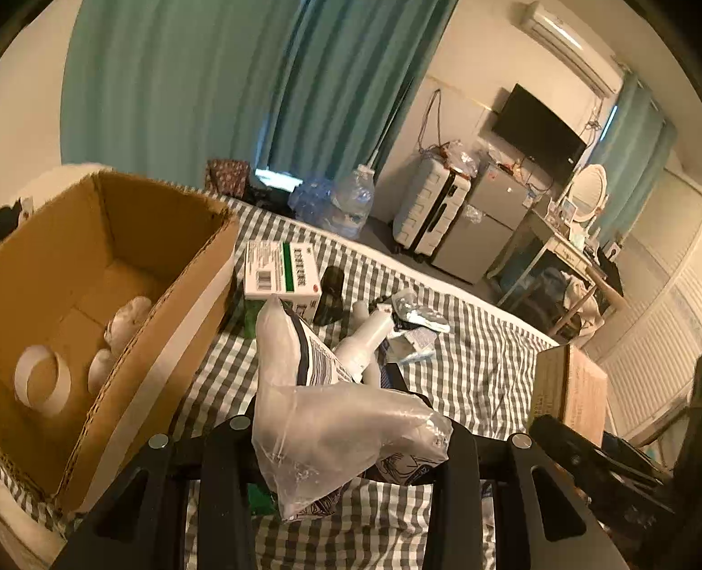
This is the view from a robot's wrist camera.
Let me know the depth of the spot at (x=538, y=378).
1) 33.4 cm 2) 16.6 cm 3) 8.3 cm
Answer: 2) 16.6 cm
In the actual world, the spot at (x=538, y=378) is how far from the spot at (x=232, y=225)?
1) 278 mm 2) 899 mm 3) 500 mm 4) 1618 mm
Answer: 1) 278 mm
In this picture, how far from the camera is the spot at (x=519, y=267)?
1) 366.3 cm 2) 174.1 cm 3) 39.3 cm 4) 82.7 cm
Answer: 2) 174.1 cm
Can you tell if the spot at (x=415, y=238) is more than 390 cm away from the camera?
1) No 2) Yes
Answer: 1) No
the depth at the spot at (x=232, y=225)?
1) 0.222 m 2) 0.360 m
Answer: 1) 0.222 m
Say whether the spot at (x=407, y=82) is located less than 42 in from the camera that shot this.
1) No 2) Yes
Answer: 1) No
